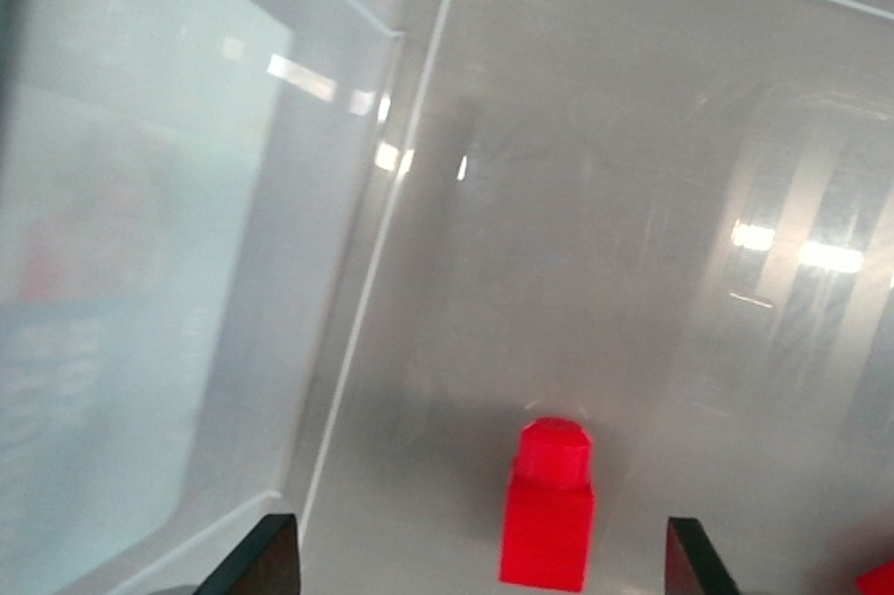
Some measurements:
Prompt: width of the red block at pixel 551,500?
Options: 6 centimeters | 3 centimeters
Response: 3 centimeters

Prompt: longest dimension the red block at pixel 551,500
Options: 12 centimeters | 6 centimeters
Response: 6 centimeters

